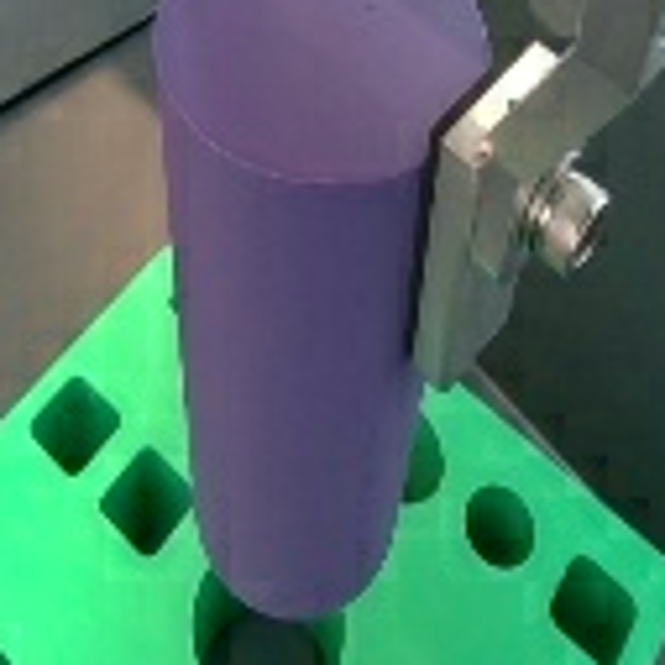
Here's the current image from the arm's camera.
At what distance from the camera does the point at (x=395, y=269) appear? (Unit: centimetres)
12.1 cm

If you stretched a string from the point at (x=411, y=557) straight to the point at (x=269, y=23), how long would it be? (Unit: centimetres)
20.3 cm

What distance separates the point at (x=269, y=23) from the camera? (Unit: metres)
0.122 m

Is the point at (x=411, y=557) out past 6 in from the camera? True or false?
True

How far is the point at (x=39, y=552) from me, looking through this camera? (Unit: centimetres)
28.3 cm

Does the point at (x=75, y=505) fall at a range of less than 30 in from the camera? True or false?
True

